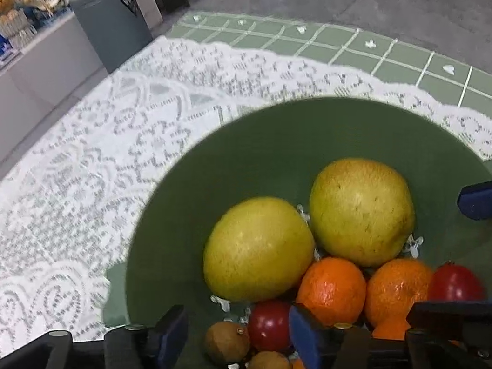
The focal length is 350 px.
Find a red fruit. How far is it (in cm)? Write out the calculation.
Pixel: (268, 329)
Edges: (268, 300), (269, 351)
Size in pixels = sqrt((269 - 268)^2 + (351 - 300)^2) = 51 px
Real size ≈ 3.0 cm
Depth = focal length * real size / size in pixels = 350 * 3.0 / 51 = 20.6 cm
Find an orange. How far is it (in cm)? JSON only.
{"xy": [333, 287], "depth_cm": 18.0}
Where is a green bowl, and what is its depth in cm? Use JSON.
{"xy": [273, 150], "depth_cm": 21.7}
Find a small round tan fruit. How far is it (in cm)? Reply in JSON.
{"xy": [226, 339], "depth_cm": 18.4}
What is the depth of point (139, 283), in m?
0.168
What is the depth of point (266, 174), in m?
0.223
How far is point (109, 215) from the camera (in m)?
0.304
